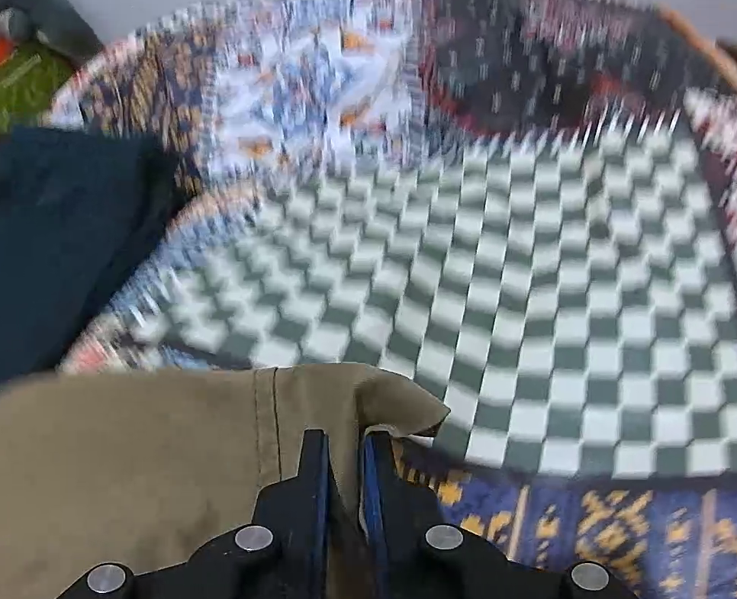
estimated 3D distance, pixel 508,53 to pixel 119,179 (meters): 0.306
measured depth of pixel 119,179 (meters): 0.310
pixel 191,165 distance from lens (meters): 0.377
